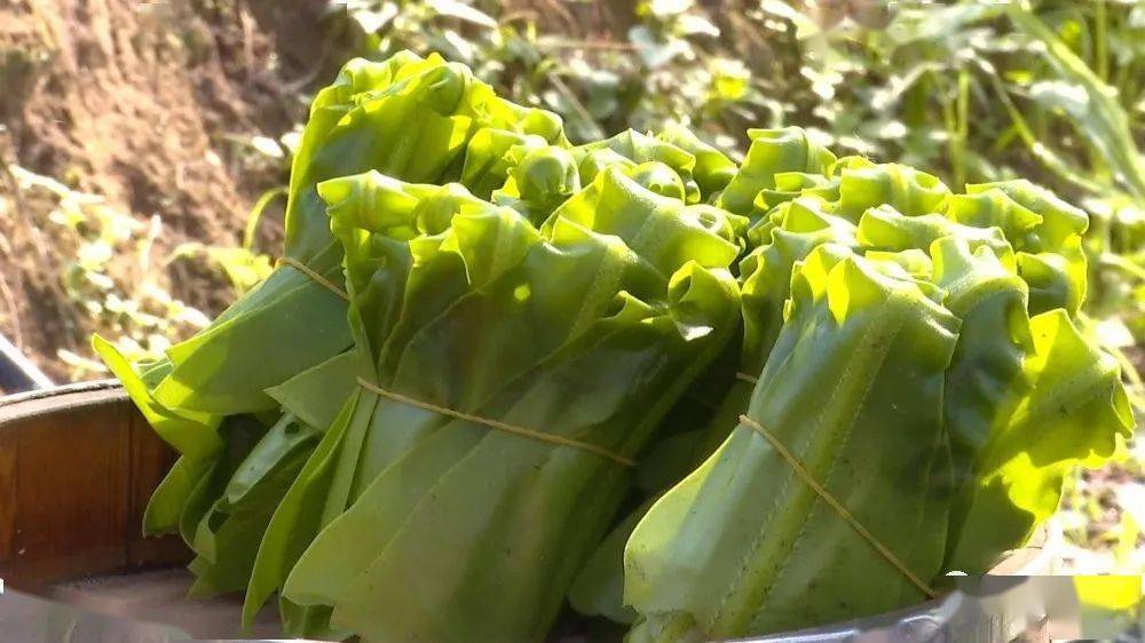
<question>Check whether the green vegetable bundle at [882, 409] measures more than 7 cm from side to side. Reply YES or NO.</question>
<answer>YES</answer>
